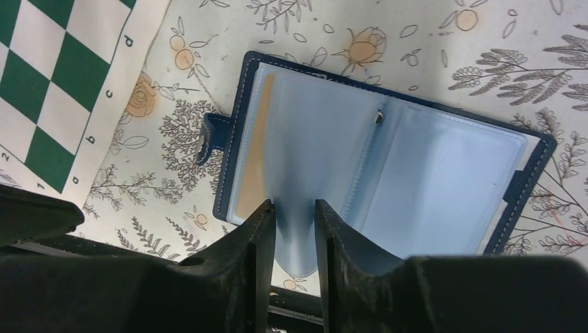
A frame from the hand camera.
The chessboard @ (76,41) would end up on which side, right or left, if the picture were turned through 360°?
Options: right | left
left
Does the part of the card holder @ (423,170) fall inside the left half of the frame?
Options: yes | no
no
